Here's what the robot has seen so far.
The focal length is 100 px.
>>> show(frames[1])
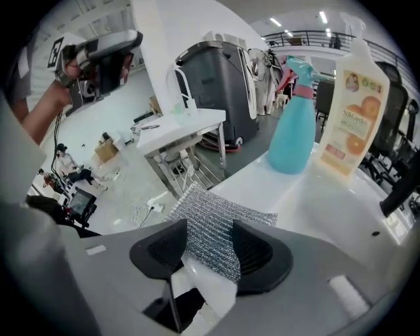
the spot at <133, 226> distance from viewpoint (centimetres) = 93.8
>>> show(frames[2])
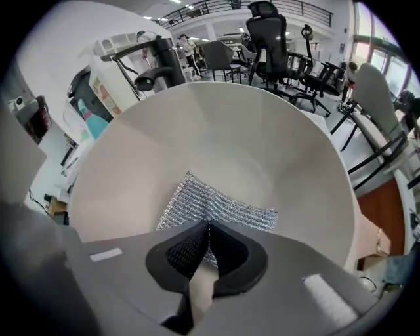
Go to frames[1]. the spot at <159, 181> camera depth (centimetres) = 139.7
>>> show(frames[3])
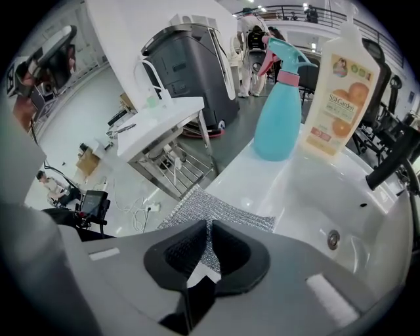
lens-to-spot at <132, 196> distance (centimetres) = 121.9
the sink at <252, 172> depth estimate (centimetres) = 17.8
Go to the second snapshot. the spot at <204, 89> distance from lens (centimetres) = 13.1
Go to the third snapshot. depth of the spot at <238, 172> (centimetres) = 18.4
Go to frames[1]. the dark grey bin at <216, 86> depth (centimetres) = 67.5
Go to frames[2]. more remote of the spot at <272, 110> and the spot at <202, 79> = spot at <202, 79>
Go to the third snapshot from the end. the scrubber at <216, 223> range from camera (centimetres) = 12.9
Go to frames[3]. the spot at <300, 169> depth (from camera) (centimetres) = 15.8
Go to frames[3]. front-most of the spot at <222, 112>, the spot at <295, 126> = spot at <295, 126>
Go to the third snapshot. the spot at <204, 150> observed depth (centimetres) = 100.0
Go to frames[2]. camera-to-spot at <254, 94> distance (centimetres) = 12.6
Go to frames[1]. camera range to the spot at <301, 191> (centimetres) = 13.7
